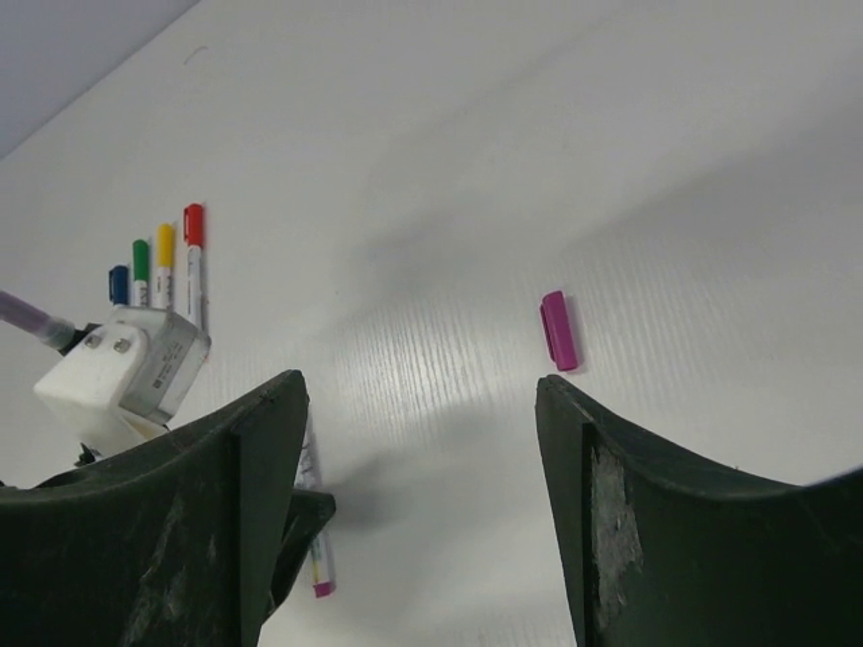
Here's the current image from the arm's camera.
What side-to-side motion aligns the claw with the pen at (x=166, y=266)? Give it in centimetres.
left 24.0
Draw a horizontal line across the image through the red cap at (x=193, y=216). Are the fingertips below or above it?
Below.
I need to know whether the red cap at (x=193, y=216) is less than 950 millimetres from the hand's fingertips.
Yes.
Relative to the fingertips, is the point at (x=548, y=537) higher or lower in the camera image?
Lower.
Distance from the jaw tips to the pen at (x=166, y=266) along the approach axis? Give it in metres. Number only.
0.249
